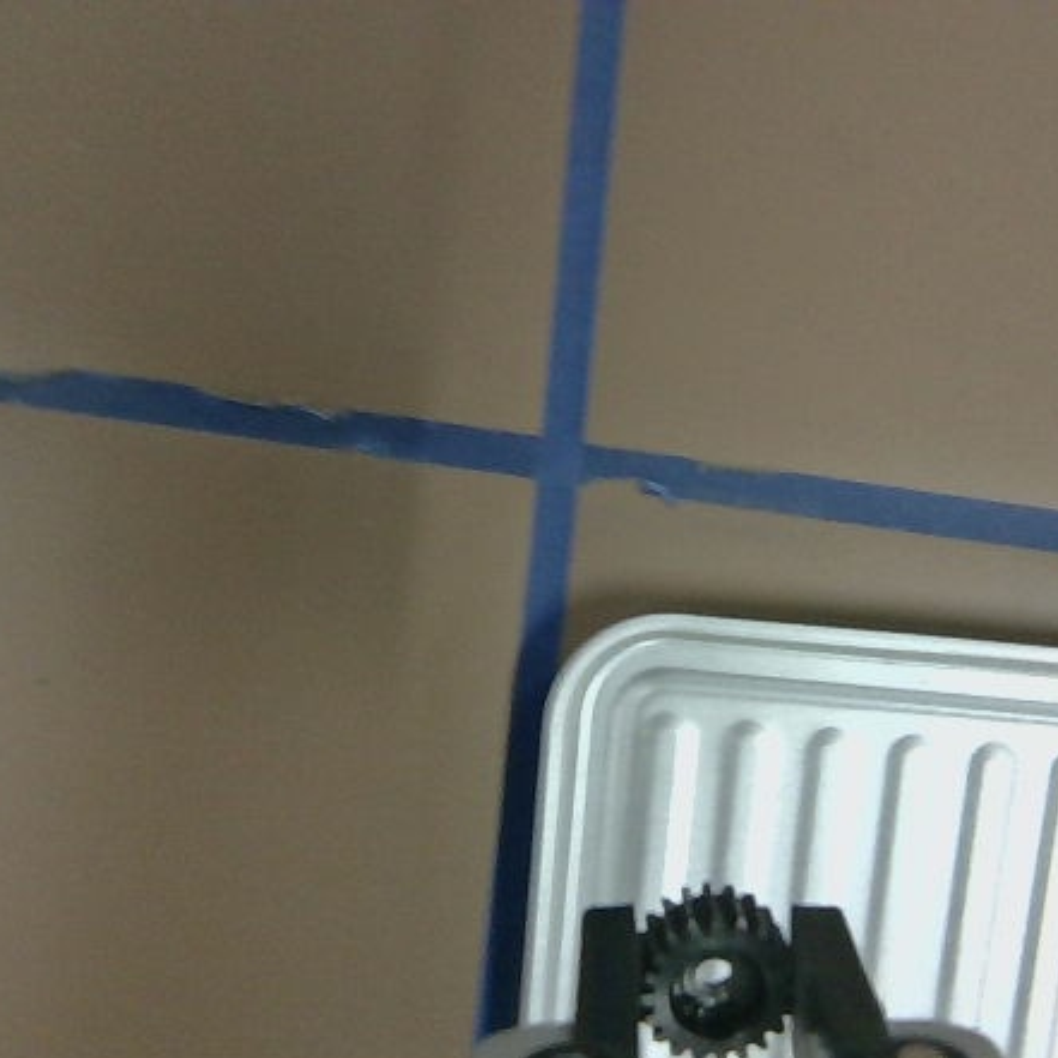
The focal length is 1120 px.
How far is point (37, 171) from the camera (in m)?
0.247
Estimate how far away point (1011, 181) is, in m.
0.253
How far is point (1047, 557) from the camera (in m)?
0.266
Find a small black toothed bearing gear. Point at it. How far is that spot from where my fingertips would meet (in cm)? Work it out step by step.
Where the fingertips would meet: pixel (713, 977), depth ≈ 16.0 cm
Small black toothed bearing gear: pixel (713, 953), depth ≈ 14.4 cm
Forward = object depth - fingertip depth = 14.4 - 16.0 = -1.6 cm
Right of the fingertips ≈ -0.1 cm
Down from the fingertips ≈ -0.9 cm
Distance = √(forward² + right² + down²) = √((-1.6)² + (-0.1)² + (-0.9)²) = 1.8 cm
